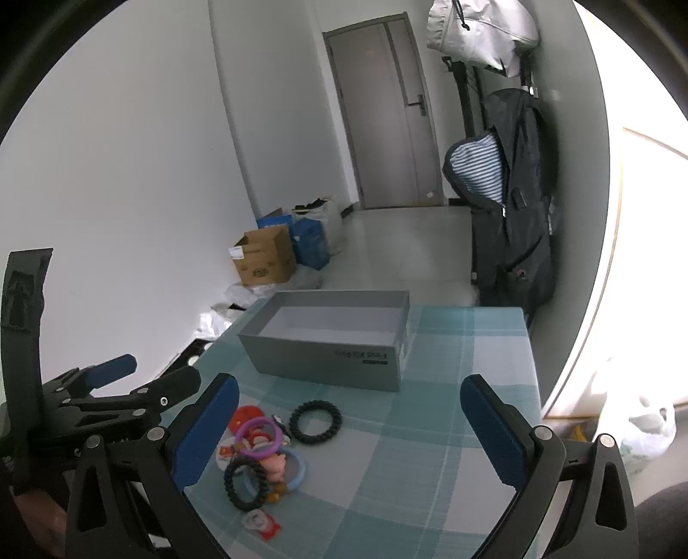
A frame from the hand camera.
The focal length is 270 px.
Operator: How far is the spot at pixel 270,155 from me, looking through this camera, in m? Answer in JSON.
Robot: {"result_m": 1.437}
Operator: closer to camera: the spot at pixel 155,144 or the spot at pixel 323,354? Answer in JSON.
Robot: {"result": "spot at pixel 323,354"}
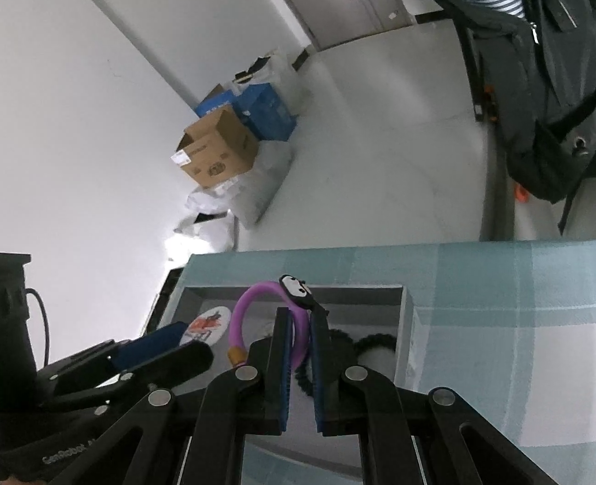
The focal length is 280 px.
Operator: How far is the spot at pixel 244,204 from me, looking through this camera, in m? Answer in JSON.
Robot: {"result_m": 1.016}
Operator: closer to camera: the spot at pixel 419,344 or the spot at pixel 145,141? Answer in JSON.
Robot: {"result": "spot at pixel 419,344"}
